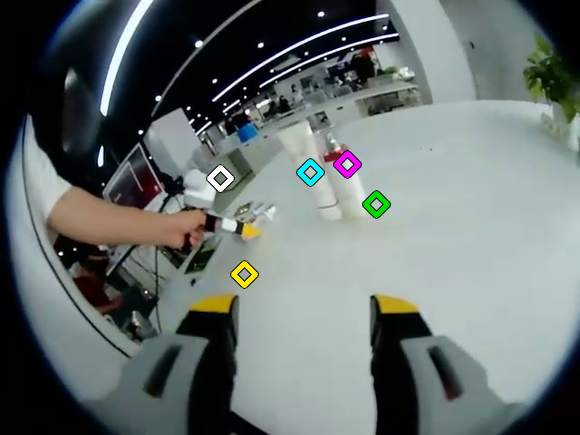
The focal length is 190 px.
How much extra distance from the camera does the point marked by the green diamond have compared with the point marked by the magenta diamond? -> 6.7 cm.
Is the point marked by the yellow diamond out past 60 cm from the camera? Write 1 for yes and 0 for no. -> 0
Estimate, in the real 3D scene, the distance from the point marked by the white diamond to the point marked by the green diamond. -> 397.3 cm.
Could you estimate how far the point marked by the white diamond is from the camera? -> 375.9 cm.
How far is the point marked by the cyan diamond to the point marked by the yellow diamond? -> 23.0 cm.
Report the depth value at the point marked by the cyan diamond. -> 30.4 cm.
